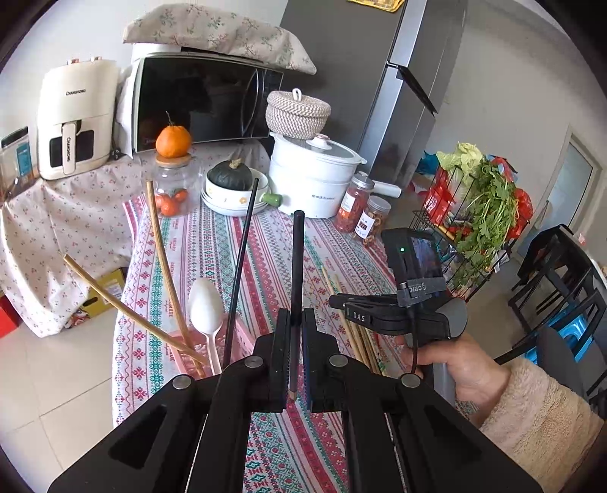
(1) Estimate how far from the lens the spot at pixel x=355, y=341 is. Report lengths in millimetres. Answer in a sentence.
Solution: The camera sees the spot at pixel x=355, y=341 at a depth of 350mm.
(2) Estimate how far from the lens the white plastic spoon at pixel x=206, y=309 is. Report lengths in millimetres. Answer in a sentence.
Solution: The camera sees the white plastic spoon at pixel x=206, y=309 at a depth of 191mm.
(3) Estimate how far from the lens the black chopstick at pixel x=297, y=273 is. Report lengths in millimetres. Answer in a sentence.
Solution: The camera sees the black chopstick at pixel x=297, y=273 at a depth of 136mm.
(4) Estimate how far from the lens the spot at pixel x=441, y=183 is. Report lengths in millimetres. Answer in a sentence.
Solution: The camera sees the spot at pixel x=441, y=183 at a depth of 539mm.
